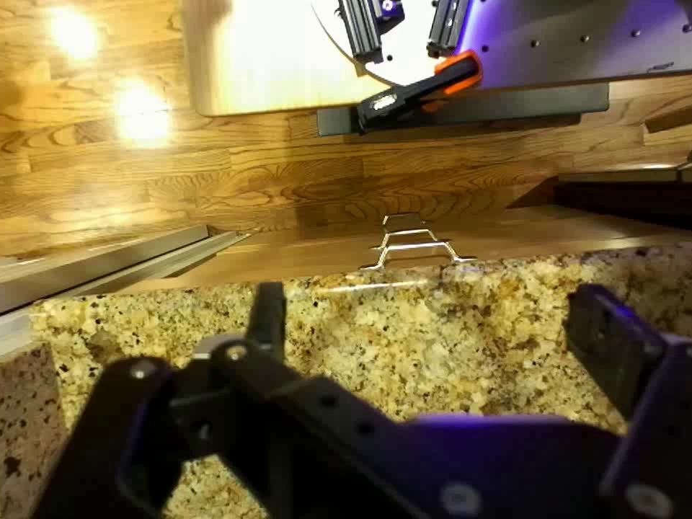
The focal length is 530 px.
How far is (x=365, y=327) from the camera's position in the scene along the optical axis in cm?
47.9

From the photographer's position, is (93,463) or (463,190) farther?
(463,190)

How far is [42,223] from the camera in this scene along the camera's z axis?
1.45 metres

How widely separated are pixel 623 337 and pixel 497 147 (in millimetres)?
1304

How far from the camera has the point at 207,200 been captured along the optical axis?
4.637 ft

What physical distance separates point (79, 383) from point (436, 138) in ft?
3.54

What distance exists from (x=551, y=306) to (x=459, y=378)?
0.10m

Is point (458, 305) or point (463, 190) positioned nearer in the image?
point (458, 305)

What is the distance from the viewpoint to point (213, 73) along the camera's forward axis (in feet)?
1.79

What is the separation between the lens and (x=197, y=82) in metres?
0.55

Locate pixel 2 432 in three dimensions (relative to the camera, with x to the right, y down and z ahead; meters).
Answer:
(-0.285, 0.143, 0.431)

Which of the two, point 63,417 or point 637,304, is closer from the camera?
point 637,304

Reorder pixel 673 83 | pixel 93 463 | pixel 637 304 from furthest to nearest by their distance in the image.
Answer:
1. pixel 673 83
2. pixel 637 304
3. pixel 93 463

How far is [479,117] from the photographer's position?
52.55 inches

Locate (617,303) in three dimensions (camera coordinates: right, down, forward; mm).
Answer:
(72, 12, 143)

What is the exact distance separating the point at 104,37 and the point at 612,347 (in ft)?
5.06

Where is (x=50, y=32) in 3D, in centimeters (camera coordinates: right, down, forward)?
(-78.2, -60.1, 137.9)

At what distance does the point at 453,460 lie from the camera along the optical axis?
0.08m

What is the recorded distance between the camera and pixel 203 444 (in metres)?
0.12

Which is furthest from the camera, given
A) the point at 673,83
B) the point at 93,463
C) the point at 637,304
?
the point at 673,83

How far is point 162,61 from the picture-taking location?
137.4 cm

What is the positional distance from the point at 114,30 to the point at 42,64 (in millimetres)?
218

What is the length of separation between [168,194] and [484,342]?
1148 mm
